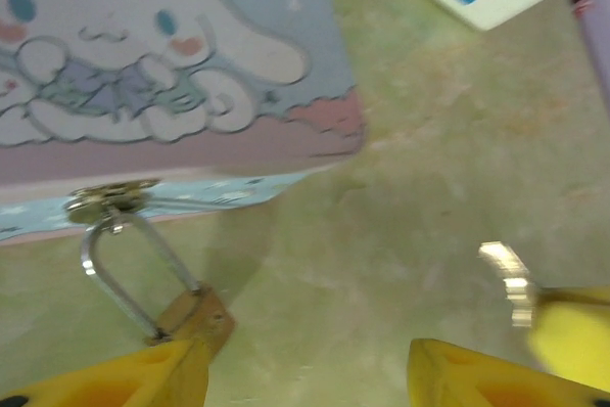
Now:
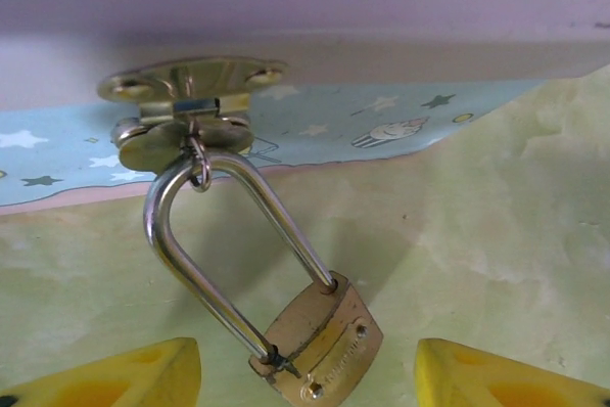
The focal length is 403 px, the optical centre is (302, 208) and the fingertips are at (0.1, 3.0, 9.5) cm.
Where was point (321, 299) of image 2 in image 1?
[190, 299]
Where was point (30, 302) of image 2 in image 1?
out of view
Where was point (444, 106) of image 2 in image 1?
[261, 183]
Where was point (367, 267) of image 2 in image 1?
[229, 280]
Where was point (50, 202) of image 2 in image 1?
[6, 242]
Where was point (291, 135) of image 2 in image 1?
[169, 200]
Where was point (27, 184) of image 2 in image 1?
out of view
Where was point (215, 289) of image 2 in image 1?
[125, 297]
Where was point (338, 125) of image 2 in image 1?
[198, 194]
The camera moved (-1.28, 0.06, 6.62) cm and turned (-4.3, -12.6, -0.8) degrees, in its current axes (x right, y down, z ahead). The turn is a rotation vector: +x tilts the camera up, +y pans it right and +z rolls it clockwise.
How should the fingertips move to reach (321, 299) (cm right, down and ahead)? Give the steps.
In image 1: (190, 299)
Lens distortion: small
Corrected for the turn = (190, 299) rotated by (4.3, 12.6, 0.8) degrees = (281, 264)
Parallax in x = 281 - 321 = -40 px
Pixels from centre = 281 - 302 = -21 px
Depth = (focal length * move right - pixels from centre * move ahead) / parallax = (403 * (-1.28) - (-21) * 6.62) / (-40) = (-515.84 - (-139.02)) / (-40) = -376.82 / (-40) = 9.4 cm
Right of the camera = (x - centre x) * depth / focal length = (321 - 302) * 9.4 / 403 = 0.4 cm
Down from the camera = (y - centre y) * depth / focal length = (299 - 208) * 9.4 / 403 = 2.1 cm
Offset = (right, down, depth) - fingertips = (0.4, 2.1, 9.4) - (0.1, 3.0, 9.5) = (0.3, -0.9, -0.1) cm
Between the fingers? yes
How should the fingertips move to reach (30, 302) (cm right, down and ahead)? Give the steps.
In image 1: out of view, so can't triangulate
Depth ~ 9.3 cm
Right of the camera = (x - centre x) * depth / focal length = (30 - 302) * 9.3 / 403 = -6.3 cm
Down from the camera = (y - centre y) * depth / focal length = (302 - 208) * 9.3 / 403 = 2.2 cm
Offset = (right, down, depth) - fingertips = (-6.3, 2.2, 9.3) - (0.1, 3.0, 9.5) = (-6.4, -0.8, -0.2) cm
Between the fingers? no
